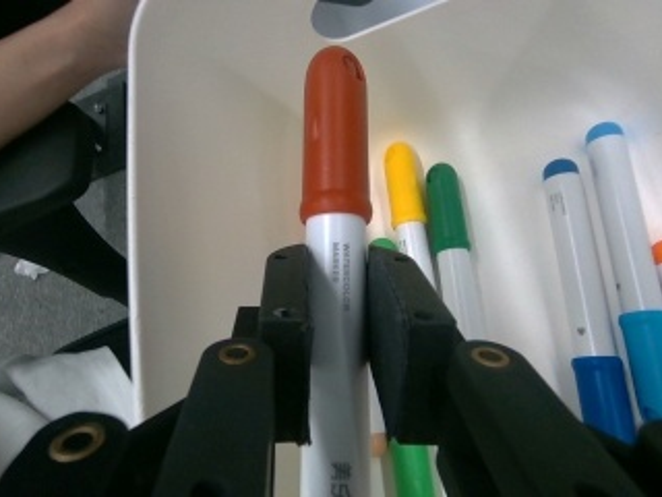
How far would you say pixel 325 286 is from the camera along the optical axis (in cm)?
9.5

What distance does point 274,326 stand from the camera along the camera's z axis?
0.235ft

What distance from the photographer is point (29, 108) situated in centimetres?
28.0

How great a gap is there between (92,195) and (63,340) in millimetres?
405

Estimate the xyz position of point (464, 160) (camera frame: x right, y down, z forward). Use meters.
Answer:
(0.066, -0.044, 0.232)

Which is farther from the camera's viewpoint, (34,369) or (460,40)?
(34,369)

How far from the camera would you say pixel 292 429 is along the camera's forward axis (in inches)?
2.99

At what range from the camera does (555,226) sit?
205 millimetres

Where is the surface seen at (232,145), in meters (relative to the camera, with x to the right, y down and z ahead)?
(-0.037, -0.038, 0.166)

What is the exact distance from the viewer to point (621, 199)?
0.655 ft

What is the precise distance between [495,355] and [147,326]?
72mm

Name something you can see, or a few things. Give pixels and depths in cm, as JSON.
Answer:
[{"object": "red-capped marker", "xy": [334, 195], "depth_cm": 9.8}, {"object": "yellow-capped marker", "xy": [406, 195], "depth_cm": 22.2}, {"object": "green-capped marker", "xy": [447, 212], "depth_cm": 21.5}]

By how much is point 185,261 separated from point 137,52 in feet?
0.20

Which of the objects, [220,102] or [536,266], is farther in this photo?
[536,266]

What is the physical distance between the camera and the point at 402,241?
220 mm

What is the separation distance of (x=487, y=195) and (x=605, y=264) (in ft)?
0.19

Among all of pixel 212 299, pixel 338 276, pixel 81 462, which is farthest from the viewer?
pixel 212 299

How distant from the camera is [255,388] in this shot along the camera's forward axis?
0.06 metres
